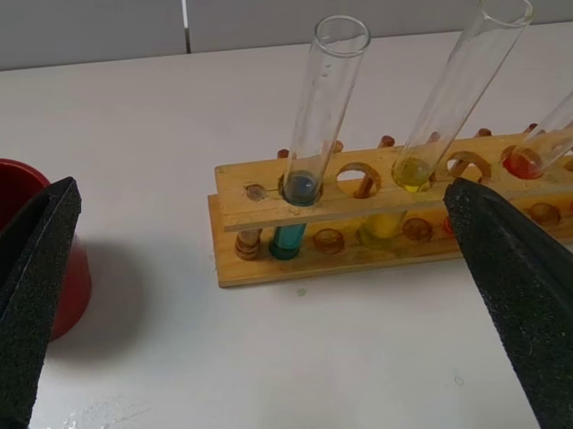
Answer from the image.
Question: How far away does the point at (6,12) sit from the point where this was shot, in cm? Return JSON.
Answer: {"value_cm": 33.3}

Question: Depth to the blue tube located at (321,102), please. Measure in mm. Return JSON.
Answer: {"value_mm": 176}

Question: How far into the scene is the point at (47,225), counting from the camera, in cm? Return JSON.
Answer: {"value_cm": 9.5}

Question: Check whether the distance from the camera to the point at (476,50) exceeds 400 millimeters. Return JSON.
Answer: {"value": false}

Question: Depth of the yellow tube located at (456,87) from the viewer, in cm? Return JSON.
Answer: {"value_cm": 19.3}

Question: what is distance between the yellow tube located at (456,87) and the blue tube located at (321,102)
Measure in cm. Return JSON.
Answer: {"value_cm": 5.6}

